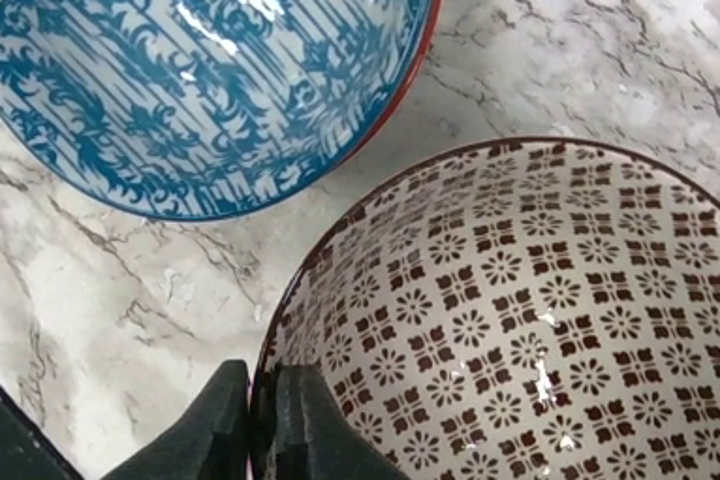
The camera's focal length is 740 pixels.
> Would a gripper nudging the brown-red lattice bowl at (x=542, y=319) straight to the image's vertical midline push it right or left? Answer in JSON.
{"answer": "left"}
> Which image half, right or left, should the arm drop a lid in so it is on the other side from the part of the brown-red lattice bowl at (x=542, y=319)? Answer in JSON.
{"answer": "left"}
